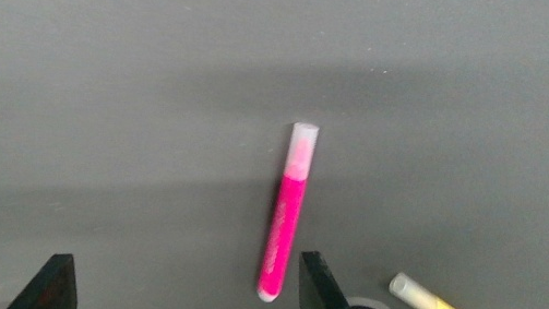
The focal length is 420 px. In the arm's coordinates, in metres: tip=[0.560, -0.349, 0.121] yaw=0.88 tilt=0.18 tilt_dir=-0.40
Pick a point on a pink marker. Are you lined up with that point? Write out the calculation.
Pink marker: at (305, 134)
Going straight down, the gripper lands at: (189, 168)
Gap right in the picture: about 0.076 m
Gap up in the picture: about 0.023 m
Picture right, in the arm's axes = (cos(yaw), sin(yaw)) = (cos(0.88), sin(0.88)) = (0.637, 0.771)
Picture up, in the arm's axes = (-sin(yaw), cos(yaw)) = (-0.771, 0.637)
Move = gap right * picture right + gap up * picture up = 0.076 * (0.637, 0.771) + 0.023 * (-0.771, 0.637) = (0.031, 0.073) m
Target = tip + move = (0.560, -0.349) + (0.031, 0.073) = (0.591, -0.276) m
Distance to move = sqrt(0.031^2 + 0.073^2) = 0.079 m
Lined up (within 0.02 m)? 0.079 >= 0.02, so no
